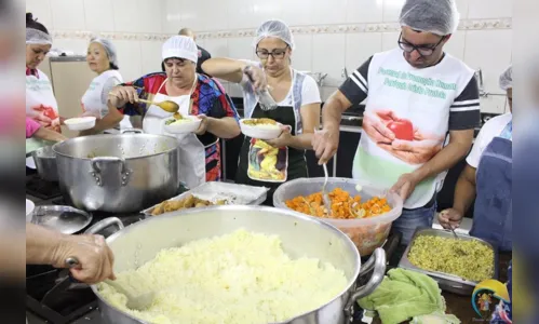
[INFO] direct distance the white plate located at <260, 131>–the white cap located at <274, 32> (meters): 0.60
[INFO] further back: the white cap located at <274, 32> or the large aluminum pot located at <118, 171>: white cap
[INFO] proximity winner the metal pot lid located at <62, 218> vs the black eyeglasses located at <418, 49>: metal pot lid
